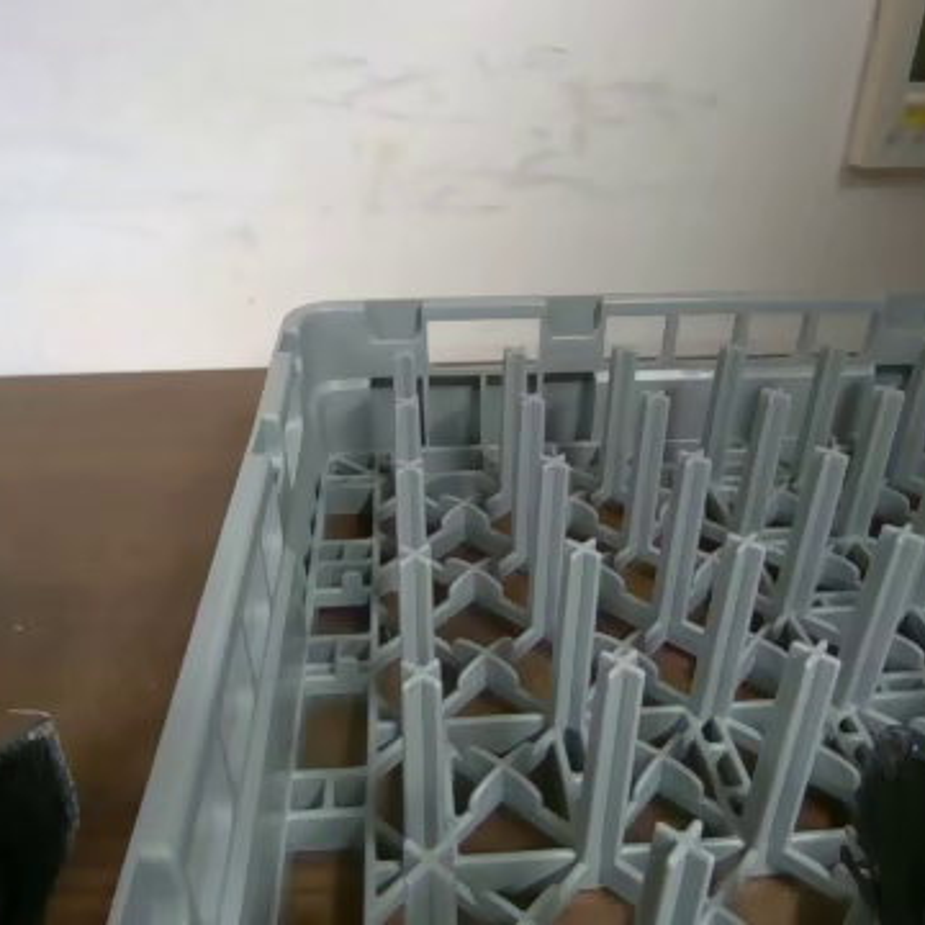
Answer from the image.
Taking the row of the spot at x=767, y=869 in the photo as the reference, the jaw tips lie above it.
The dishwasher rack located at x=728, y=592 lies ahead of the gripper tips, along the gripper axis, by 16cm.
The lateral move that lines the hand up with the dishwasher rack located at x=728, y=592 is 9cm to the right.
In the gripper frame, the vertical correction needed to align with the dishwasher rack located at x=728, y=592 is 8cm down.
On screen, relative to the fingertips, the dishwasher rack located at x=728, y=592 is higher.
